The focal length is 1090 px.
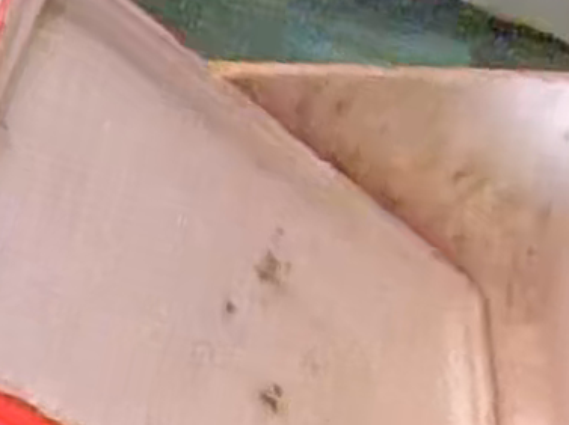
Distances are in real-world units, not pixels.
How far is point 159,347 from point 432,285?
1.233ft

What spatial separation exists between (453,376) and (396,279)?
0.108 m

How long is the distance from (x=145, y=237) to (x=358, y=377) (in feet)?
0.765

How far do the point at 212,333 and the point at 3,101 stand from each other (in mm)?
233

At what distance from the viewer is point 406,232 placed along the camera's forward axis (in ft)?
3.636

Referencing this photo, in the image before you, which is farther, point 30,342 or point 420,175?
point 420,175

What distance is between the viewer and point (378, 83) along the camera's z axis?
3.447 ft

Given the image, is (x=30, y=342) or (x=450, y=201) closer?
(x=30, y=342)

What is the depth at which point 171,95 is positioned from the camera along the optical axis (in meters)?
0.939

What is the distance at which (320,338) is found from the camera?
941mm

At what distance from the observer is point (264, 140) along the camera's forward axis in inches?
39.82

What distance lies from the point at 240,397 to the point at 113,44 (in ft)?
1.037

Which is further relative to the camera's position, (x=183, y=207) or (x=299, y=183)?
(x=299, y=183)

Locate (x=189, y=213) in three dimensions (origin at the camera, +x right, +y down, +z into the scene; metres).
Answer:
(-0.078, 0.001, 0.896)

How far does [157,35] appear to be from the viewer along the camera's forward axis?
968mm

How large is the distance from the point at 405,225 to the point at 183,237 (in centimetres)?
30.9

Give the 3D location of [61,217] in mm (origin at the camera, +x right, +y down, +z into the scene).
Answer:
(-164, 4, 802)

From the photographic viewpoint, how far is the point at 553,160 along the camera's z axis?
3.388 ft

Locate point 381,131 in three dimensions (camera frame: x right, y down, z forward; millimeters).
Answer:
(94, -78, 1069)

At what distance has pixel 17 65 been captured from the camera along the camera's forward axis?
821 millimetres

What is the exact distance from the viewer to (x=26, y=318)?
723mm

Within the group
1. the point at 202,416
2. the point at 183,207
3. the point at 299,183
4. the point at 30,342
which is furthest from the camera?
the point at 299,183

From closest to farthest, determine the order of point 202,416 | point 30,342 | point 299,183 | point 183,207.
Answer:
point 30,342 < point 202,416 < point 183,207 < point 299,183
